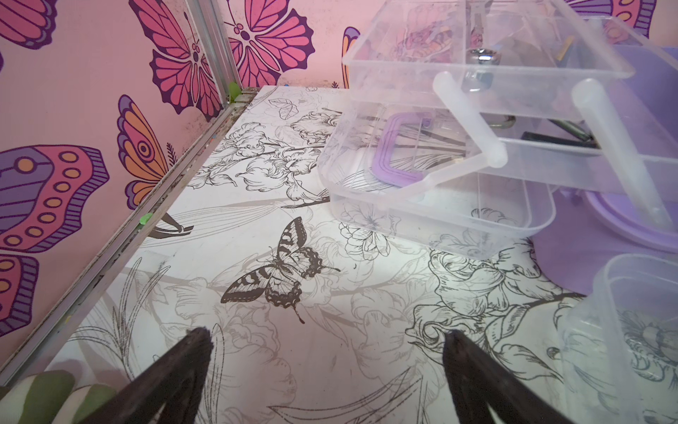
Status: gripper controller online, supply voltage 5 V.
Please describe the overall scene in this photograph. A white surface printed with line drawings of flowers and a dark butterfly lies in front of pink walls decorated with colourful butterflies. Clear plastic containers, some holding metal items, stand on the right alongside purple objects. Two dark, blurred gripper fingers extend into view from the bottom edge.
the point at (396, 153) vs the surface at (265, 213), which is further away the point at (396, 153)
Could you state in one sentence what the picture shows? The picture shows clear plastic containers and purple items on a floral-and-butterfly-patterned surface, seen from just behind a gripper's dark fingers.
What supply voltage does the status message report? 5 V
